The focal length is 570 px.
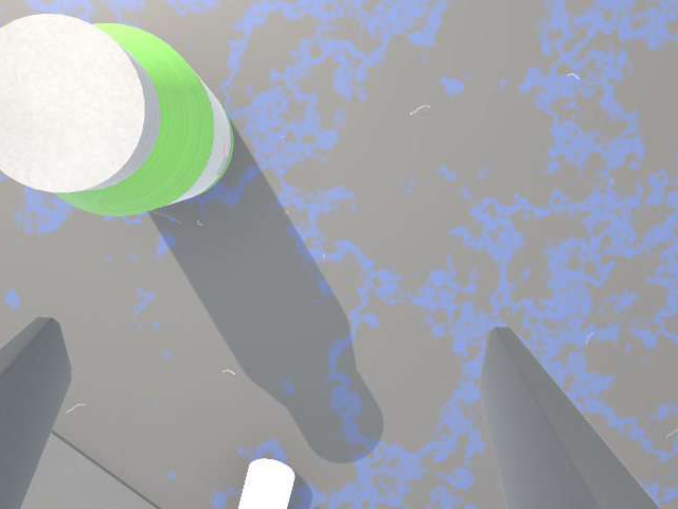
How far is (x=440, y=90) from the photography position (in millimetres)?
217

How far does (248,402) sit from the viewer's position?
8.91 inches

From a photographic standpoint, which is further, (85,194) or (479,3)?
(479,3)

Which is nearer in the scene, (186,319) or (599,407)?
(186,319)

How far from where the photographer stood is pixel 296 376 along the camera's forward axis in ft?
0.74

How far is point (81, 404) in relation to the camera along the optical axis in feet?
0.72

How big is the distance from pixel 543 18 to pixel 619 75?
3.7 cm

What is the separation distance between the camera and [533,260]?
23.0cm

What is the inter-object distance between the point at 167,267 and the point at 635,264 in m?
0.19

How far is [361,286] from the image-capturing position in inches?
8.84

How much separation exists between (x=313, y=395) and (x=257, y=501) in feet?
0.14

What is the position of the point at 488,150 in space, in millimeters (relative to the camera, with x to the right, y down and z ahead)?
(58, -40, 222)

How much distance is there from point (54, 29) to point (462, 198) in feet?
0.53

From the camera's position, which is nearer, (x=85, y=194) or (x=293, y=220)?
(x=85, y=194)

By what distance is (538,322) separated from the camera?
0.770 feet

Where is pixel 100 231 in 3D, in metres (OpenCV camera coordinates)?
(-0.089, -0.009, 0.211)

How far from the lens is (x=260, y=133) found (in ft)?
0.69
